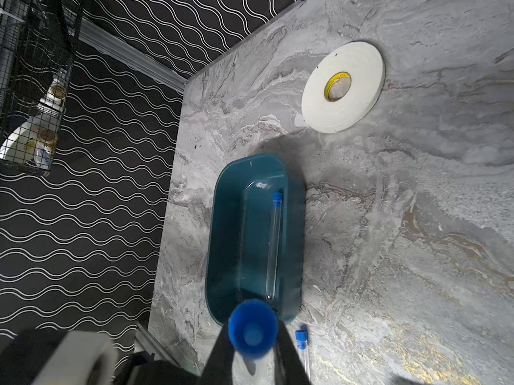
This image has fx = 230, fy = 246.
Ignoring perspective, the bigger of the blue cap at x=254, y=323 and the white tape roll at x=353, y=64 is the white tape roll.
Which way the white tape roll at x=353, y=64 moves to reach the blue cap at x=254, y=323, left or right in the image: left.
Carrying the teal tray at x=256, y=176 to the white tape roll at x=353, y=64 means a horizontal move to the right in the frame.
The depth of the blue cap at x=254, y=323 relative to the teal tray at x=256, y=176, from the camera's perspective: closer.
Camera depth of the white tape roll at x=353, y=64 relative to the blue cap at x=254, y=323: farther.
